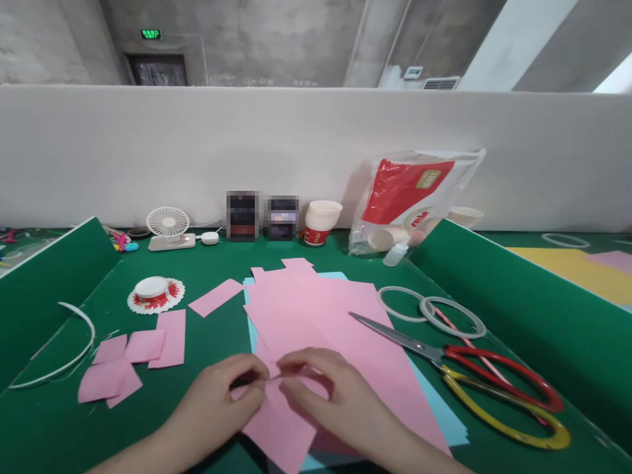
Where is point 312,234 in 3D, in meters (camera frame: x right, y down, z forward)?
(-0.010, -0.008, 0.554)

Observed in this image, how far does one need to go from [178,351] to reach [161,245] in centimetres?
32.2

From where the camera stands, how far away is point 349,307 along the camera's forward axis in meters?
0.407

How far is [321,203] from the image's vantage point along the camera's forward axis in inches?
19.96

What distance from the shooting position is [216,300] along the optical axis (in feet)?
1.140

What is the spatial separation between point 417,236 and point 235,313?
1.650 feet

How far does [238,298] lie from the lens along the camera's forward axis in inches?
14.30

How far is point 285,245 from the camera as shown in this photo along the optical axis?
56.2 centimetres

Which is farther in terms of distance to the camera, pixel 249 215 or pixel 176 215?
pixel 249 215

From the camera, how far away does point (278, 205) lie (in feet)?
1.807

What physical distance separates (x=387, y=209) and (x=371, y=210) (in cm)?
2.7

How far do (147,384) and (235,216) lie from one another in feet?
1.517

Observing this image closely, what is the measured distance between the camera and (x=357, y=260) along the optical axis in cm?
55.3

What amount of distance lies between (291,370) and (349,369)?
70mm

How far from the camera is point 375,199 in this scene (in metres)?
0.474

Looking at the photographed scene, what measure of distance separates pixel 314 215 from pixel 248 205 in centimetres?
17.8

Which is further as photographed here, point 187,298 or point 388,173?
point 388,173

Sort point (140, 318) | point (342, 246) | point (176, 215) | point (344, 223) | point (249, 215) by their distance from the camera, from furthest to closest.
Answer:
point (344, 223), point (342, 246), point (249, 215), point (176, 215), point (140, 318)

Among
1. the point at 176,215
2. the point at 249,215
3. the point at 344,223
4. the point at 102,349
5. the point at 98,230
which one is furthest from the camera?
the point at 344,223

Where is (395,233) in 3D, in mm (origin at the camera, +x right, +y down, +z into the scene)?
(175, -12, 570)

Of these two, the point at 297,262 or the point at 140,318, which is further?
the point at 297,262

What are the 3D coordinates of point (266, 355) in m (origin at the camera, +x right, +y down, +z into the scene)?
(-0.068, 0.219, 0.285)

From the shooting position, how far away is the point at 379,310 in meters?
0.417
